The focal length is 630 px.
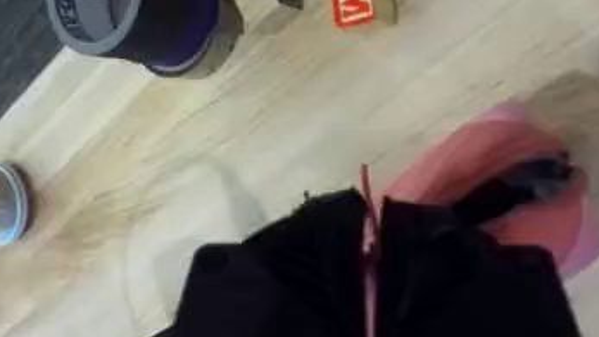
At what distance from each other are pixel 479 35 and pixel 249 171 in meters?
0.203

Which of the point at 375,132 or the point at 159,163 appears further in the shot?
the point at 159,163

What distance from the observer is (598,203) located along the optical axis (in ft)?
1.144

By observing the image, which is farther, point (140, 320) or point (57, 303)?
point (57, 303)

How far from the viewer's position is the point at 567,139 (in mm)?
358

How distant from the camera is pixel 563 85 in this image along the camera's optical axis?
35.5 cm

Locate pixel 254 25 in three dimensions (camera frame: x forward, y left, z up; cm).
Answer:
(44.3, 3.0, 10.0)

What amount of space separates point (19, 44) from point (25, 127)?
1739 millimetres

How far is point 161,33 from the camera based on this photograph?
43.5 centimetres

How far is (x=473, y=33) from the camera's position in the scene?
0.384m

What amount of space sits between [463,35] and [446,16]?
1.7cm

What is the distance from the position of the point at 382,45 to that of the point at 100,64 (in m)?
0.276

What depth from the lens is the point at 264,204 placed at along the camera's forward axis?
484mm

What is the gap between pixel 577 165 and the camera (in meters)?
0.353

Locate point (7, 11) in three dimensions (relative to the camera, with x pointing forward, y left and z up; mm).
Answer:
(2223, 969, 528)

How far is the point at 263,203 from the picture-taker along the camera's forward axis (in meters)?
0.485

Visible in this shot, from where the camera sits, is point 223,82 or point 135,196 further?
point 135,196
